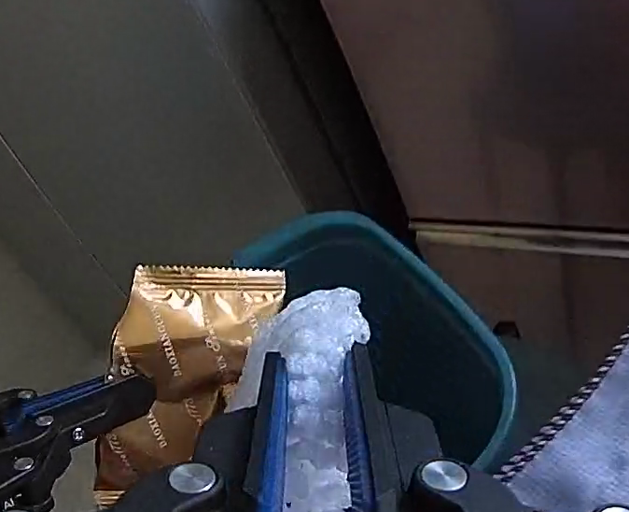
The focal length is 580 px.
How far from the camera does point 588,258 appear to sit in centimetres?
56.8

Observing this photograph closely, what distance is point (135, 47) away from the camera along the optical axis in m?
0.509

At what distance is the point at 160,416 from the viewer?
0.199 metres

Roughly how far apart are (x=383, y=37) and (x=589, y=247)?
1.000 ft

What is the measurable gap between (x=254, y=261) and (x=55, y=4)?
0.380 metres

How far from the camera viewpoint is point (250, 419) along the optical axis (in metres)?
0.100

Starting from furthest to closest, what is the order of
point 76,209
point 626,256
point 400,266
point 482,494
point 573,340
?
point 76,209
point 573,340
point 626,256
point 400,266
point 482,494

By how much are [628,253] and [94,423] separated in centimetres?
54.2

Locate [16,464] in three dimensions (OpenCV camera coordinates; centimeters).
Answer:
(-8.7, 6.2, 14.4)

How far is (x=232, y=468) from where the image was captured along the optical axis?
8.5 cm

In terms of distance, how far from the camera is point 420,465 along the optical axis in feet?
0.267

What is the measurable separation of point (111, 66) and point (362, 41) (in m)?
0.258

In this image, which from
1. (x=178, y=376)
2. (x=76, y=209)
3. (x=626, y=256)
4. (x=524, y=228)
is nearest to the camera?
(x=178, y=376)

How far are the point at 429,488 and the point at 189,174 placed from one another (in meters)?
0.590

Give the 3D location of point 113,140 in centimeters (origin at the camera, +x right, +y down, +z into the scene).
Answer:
(-24.1, -13.6, 64.6)

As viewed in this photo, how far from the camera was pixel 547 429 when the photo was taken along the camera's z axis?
0.498ft

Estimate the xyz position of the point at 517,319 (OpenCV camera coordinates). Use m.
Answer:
(0.264, 0.084, 0.712)

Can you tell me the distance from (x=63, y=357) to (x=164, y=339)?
51.65 inches

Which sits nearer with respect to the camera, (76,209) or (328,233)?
(328,233)

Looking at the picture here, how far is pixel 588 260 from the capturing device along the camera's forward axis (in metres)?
0.571

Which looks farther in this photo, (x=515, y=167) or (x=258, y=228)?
(x=258, y=228)

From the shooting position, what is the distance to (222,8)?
0.467 metres

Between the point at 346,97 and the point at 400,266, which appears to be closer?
the point at 400,266
